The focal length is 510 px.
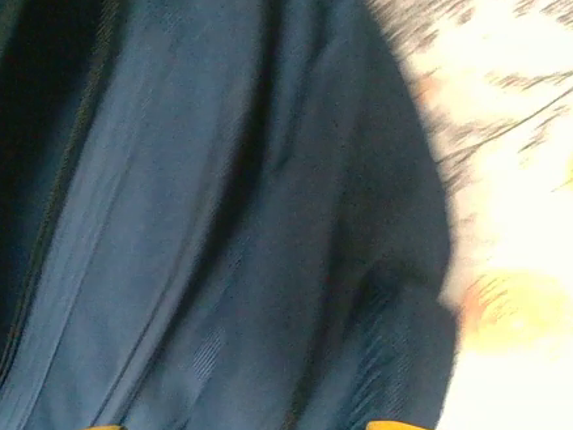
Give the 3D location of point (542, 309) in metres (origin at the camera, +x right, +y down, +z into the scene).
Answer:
(0.084, 0.031, 0.174)

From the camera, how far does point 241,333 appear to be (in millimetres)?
148

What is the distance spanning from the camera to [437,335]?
159 mm

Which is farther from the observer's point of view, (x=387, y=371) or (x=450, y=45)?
(x=450, y=45)

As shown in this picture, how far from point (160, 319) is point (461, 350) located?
10.5 cm

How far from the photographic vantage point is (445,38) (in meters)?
0.201

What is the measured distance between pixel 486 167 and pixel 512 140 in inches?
0.48

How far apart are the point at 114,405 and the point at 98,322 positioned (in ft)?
0.086

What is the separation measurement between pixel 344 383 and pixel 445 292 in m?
0.057

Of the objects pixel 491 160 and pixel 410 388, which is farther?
pixel 491 160

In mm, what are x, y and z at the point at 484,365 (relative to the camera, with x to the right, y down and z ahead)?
(68, 52, 177)

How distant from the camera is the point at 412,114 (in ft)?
0.619

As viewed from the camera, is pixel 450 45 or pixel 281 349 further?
pixel 450 45

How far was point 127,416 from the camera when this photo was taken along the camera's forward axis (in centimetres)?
14.8

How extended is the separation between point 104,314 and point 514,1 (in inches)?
6.98

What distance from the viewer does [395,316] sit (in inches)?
6.04

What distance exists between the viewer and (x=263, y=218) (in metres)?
0.150

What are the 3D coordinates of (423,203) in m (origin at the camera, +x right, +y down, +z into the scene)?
(0.045, -0.004, 0.176)

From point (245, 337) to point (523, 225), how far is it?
103mm

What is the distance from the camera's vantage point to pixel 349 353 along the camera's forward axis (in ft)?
0.504

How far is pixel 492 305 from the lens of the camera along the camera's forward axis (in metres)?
0.179
